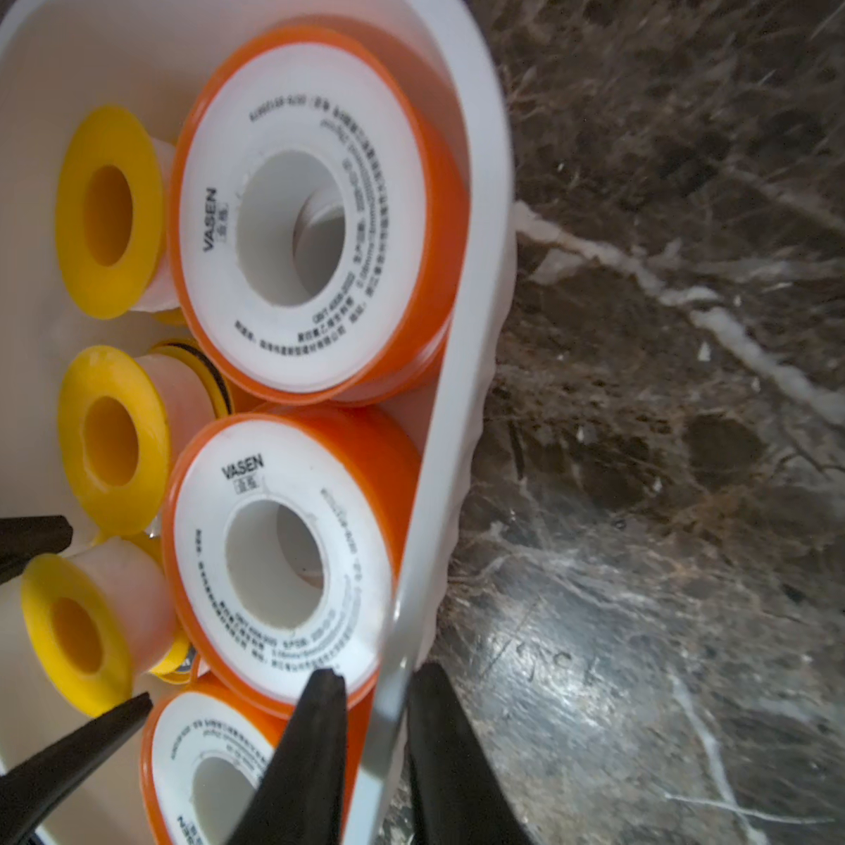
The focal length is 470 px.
The axial distance from the jaws to the sealing tape at pixel (98, 608) is 4 centimetres.
The axial distance from the jaws to the orange-rimmed roll at pixel (290, 497) is 3 centimetres.
The axial distance from the jaws to the plain yellow spool at pixel (112, 191) is 10 centimetres.
The axial distance from the jaws to the orange-rimmed spool at pixel (201, 772) is 2 centimetres.
The side offset from the fingertips to the orange-rimmed roll at pixel (290, 497) works out to 2 centimetres to the left.
